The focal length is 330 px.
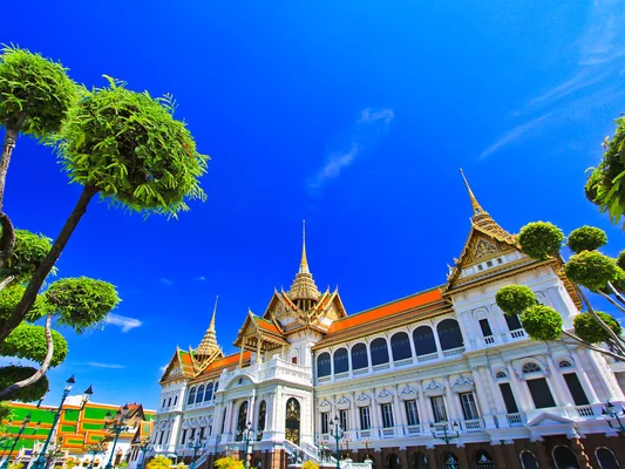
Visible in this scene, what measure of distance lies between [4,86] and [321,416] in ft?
88.7

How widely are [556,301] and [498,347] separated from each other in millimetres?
4122

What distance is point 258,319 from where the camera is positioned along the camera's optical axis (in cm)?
3124

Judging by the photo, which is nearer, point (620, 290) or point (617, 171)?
point (617, 171)

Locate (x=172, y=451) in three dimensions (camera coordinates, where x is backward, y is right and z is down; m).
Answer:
(-35.86, -15.47, 24.11)

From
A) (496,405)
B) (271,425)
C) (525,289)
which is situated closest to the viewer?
(525,289)

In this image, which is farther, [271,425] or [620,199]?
[271,425]

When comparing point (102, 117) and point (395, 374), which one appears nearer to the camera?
point (102, 117)

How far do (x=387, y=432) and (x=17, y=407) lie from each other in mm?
64803

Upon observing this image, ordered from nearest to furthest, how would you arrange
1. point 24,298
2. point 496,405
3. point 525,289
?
point 24,298, point 525,289, point 496,405

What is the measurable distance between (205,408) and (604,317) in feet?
119

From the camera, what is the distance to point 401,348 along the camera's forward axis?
24807 mm

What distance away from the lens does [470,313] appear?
21.9 meters

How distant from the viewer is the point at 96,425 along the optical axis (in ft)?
183

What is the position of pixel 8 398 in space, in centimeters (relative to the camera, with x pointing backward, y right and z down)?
(-956, -906, 488)

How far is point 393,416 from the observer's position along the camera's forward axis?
74.4ft

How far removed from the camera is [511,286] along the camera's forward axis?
14.1 meters

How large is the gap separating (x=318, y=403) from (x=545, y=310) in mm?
19568

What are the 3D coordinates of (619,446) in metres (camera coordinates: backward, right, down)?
(-14.91, 13.74, 9.49)

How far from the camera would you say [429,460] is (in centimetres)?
1975

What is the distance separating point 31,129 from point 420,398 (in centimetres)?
2424

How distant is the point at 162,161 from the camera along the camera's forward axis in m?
7.17

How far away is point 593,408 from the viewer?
16022 mm
